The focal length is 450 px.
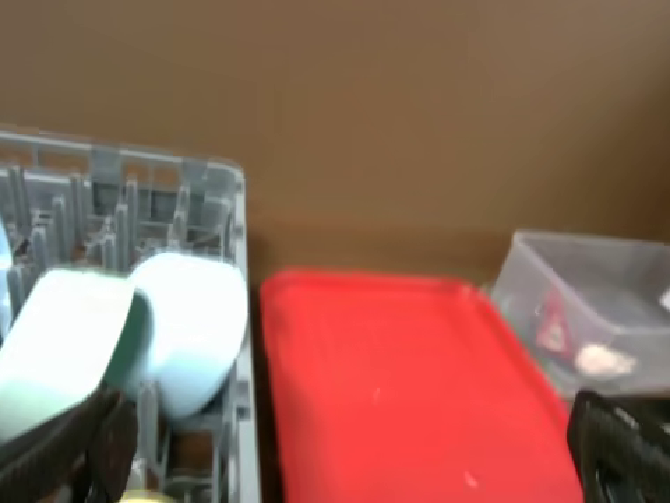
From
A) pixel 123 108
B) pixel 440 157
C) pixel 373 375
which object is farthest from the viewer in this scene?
pixel 440 157

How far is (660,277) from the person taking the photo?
671mm

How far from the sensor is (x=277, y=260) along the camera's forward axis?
57.9 cm

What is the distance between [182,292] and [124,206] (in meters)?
0.193

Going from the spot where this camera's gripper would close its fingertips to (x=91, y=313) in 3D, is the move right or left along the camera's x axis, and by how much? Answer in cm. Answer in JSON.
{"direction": "left", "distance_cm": 14.2}

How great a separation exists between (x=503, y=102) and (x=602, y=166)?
25.9cm

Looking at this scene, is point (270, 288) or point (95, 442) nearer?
point (95, 442)

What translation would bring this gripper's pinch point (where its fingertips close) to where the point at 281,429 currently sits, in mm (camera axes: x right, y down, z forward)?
(-46, 110, 271)

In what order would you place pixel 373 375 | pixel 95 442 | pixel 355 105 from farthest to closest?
1. pixel 355 105
2. pixel 373 375
3. pixel 95 442

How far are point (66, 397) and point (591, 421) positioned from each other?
25.3cm

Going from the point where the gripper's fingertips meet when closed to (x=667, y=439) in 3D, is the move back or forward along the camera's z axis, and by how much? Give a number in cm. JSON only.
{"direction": "back", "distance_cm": 2.7}

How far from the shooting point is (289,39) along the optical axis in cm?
55.3

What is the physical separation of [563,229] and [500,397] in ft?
1.656

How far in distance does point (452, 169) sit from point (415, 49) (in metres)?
0.200

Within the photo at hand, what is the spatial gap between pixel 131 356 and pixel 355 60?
45.7 centimetres

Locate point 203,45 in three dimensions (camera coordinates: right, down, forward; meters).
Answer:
(-0.155, -0.243, 0.539)

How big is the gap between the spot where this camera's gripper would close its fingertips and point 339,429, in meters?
0.318

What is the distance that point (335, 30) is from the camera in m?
0.558

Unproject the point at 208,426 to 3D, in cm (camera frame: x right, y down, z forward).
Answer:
(-9.8, 13.7, 35.6)

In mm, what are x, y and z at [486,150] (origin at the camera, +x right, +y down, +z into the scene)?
(240, -160, 706)

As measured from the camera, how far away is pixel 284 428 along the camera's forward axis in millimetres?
371

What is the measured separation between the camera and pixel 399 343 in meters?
0.500

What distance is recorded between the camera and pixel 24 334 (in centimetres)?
24.6

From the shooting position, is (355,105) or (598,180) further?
(598,180)

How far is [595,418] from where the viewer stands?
0.272ft

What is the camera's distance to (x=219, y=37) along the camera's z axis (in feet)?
1.760

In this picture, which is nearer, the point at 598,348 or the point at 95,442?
the point at 95,442
